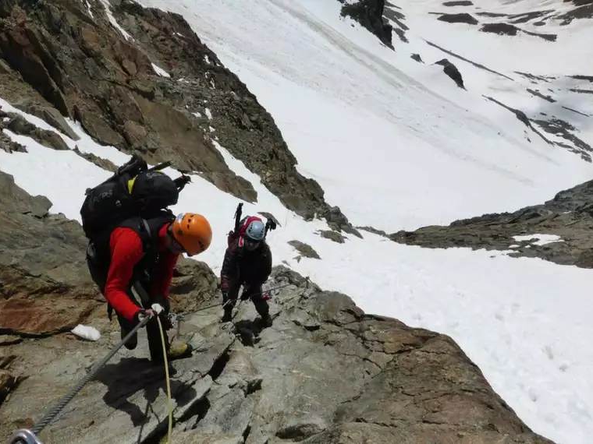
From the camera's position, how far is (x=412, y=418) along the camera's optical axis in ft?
14.3

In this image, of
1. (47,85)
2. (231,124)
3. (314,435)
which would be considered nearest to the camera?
(314,435)

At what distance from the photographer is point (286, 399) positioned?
4809 millimetres

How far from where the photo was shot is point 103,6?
71.2 ft

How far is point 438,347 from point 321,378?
1473mm

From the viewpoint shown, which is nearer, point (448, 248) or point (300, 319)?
point (300, 319)

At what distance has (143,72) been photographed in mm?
19431

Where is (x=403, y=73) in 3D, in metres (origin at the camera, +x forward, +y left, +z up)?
(50.57, -11.57, 16.16)

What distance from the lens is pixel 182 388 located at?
14.2 feet

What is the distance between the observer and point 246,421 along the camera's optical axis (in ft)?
13.9

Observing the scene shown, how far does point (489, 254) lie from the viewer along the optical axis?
1712 centimetres

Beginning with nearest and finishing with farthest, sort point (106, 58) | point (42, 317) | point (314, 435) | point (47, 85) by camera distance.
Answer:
point (314, 435) → point (42, 317) → point (47, 85) → point (106, 58)

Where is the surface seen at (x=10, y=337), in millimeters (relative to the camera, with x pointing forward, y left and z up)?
(4650, 2861, -1159)

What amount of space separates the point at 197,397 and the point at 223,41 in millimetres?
33158

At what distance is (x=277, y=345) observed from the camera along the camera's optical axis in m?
6.06

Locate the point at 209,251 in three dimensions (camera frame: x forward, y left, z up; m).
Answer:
(10.28, 1.92, -0.66)

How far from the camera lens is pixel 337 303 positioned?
718cm

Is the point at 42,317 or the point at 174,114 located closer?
the point at 42,317

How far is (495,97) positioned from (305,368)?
81.2 m

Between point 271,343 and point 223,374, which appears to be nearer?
point 223,374

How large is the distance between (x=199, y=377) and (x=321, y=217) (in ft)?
47.7

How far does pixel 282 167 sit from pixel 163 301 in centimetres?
1725

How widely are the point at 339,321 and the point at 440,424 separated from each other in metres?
2.64
